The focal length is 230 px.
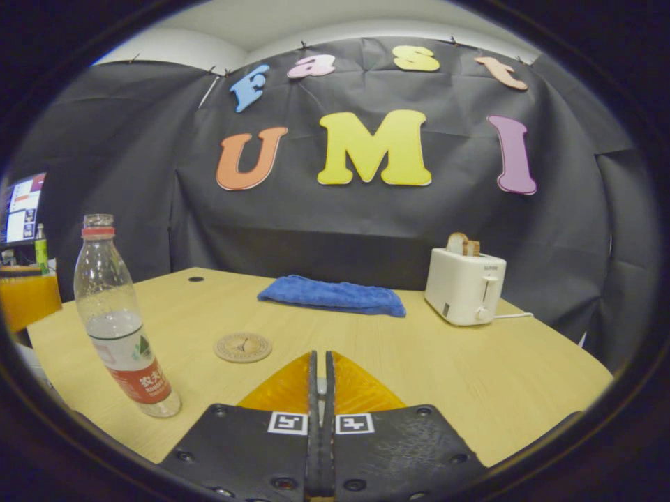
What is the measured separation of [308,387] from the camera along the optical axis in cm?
9.2

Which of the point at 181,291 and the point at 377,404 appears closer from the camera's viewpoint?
the point at 377,404

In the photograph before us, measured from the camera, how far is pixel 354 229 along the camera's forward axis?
2.195 feet

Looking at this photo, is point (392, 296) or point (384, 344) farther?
point (392, 296)

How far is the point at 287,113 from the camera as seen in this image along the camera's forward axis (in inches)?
28.61

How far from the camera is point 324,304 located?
507 mm

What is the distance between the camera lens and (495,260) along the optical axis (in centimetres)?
37.7

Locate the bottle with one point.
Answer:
(117,314)

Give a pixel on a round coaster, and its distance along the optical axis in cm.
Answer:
(243, 346), 29.7 cm

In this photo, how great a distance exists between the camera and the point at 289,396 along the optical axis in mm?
82

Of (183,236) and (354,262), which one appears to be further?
(183,236)

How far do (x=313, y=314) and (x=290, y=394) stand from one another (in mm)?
400

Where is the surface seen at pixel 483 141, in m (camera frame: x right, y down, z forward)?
(0.467, -0.392, 0.496)

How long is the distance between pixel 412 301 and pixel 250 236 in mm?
595

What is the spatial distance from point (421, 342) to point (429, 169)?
53.5cm

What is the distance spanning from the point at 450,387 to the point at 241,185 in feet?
2.97

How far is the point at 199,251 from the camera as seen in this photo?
83.9 cm

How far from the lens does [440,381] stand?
0.759ft

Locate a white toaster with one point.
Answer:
[464, 286]

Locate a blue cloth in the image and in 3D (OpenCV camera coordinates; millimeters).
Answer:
[330,294], at (-11, 126, 555)

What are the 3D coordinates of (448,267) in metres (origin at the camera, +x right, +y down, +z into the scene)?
(0.262, 0.041, 0.465)
